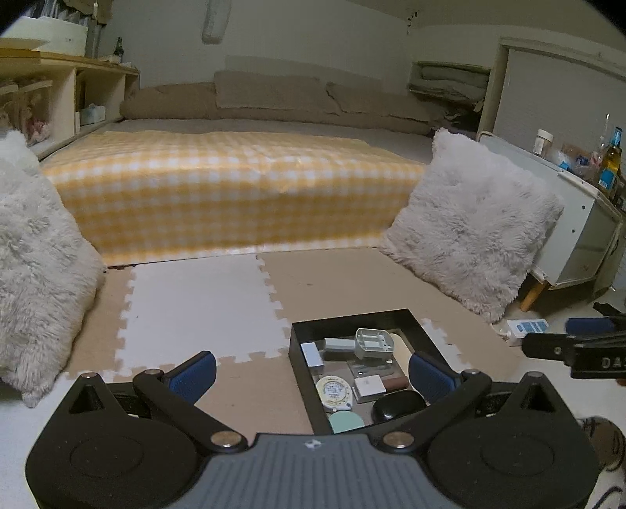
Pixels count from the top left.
Can you tell me whether the spot at pixel [453, 101] or the spot at pixel [339, 302] is closer to the camera?
the spot at pixel [339, 302]

Is it the spot at pixel [343, 257] or the spot at pixel [288, 101] that's farther from the camera?
the spot at pixel [288, 101]

Please tell me the depth of the round tape measure at [333, 390] as seen from the camera.
37.6 centimeters

How much more distant from the viewpoint is the spot at pixel [360, 42] than the spot at pixel [206, 242]?
93.3 centimeters

Report the depth value at the spot at pixel [430, 264].
62.7 centimeters

How far is the round tape measure at [333, 390] located from the spot at pixel [206, 242]?
42.6 centimeters

How far from the spot at pixel [453, 101] is the spot at pixel [430, 264]?
165.5 centimeters

